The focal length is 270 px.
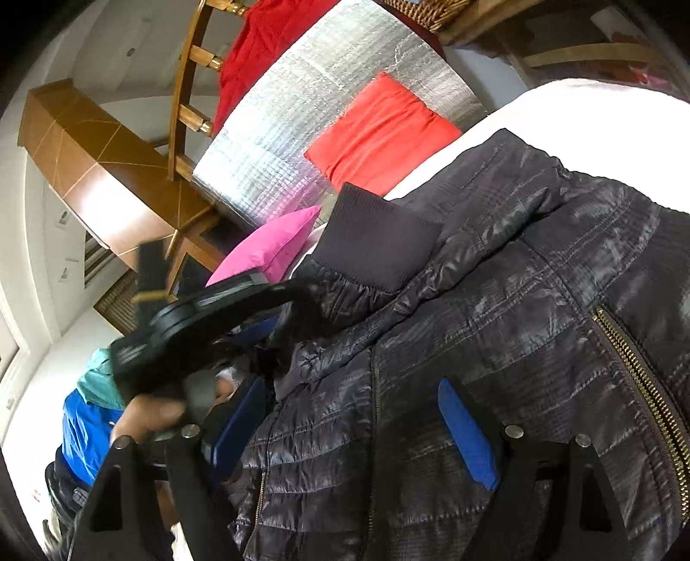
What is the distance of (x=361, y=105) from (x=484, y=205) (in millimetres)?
681

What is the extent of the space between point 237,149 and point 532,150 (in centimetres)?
95.7

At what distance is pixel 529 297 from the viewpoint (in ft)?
0.505

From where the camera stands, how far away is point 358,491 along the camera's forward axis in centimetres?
16.1

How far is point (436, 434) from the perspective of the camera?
150 millimetres

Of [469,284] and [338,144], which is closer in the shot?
[469,284]

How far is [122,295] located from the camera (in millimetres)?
3288

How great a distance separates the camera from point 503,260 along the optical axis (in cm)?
19.2

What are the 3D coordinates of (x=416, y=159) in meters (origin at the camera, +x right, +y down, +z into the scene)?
(0.172, -0.370, 0.587)

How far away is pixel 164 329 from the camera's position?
0.443 ft

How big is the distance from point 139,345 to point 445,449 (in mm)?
200

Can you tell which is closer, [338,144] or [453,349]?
[453,349]

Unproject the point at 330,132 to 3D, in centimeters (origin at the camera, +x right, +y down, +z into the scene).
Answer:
(-6.0, -55.5, 72.6)

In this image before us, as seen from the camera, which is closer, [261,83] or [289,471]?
[289,471]

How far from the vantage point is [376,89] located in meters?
0.614

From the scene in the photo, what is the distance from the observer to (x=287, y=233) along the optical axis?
55.1 centimetres

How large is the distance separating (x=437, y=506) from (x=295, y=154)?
0.995 metres

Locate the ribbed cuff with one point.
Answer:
(380, 242)
